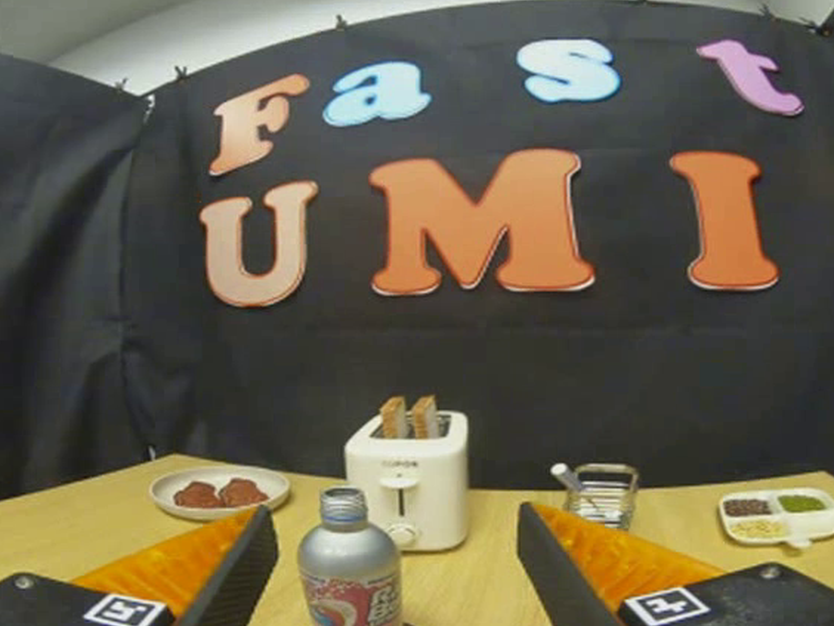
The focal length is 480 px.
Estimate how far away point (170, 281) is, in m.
1.004
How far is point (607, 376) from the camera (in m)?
0.700
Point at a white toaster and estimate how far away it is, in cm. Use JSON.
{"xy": [404, 469], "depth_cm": 46.1}
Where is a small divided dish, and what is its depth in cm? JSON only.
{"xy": [772, 517], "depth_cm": 41.1}
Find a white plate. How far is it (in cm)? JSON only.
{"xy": [167, 484], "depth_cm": 69.2}
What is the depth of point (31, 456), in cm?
80.2
